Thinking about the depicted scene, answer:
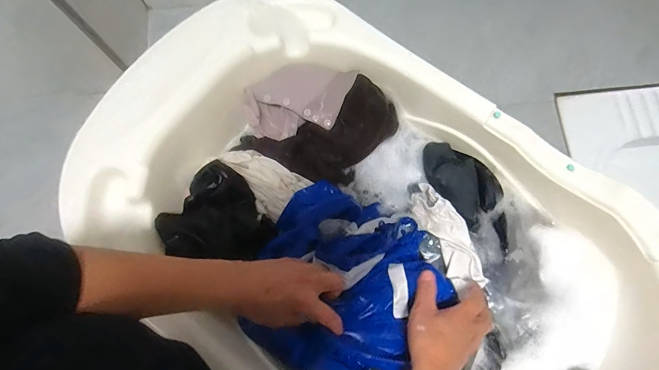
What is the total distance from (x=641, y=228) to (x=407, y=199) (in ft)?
0.999

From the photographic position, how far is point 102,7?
693 mm

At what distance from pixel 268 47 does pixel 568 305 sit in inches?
22.93

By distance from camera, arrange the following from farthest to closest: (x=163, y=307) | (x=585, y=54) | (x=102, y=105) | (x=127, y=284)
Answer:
(x=585, y=54) → (x=102, y=105) → (x=163, y=307) → (x=127, y=284)

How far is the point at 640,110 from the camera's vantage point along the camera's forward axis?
2.458ft

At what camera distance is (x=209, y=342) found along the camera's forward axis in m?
0.428

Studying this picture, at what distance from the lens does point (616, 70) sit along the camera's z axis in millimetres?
761

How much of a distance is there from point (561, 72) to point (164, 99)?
0.754 m

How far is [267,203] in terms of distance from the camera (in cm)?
56.9

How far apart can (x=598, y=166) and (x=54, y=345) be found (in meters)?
0.876

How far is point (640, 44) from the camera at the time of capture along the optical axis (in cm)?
76.5

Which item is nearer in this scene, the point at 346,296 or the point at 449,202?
the point at 346,296

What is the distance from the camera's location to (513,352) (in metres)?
0.535

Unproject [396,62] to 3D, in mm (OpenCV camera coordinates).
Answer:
(102, -187, 572)

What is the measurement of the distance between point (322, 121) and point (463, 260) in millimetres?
296

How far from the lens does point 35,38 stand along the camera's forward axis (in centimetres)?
61.5

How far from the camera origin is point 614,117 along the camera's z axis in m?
0.746

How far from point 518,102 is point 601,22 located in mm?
215

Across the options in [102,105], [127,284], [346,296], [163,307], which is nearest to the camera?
[127,284]

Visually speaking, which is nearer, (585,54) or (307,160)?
(307,160)

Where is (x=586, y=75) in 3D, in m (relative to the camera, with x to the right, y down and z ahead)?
(0.522, -0.223, 0.759)

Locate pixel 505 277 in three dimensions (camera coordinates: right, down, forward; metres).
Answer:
(0.268, 0.141, 0.571)

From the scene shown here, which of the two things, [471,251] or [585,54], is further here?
[585,54]
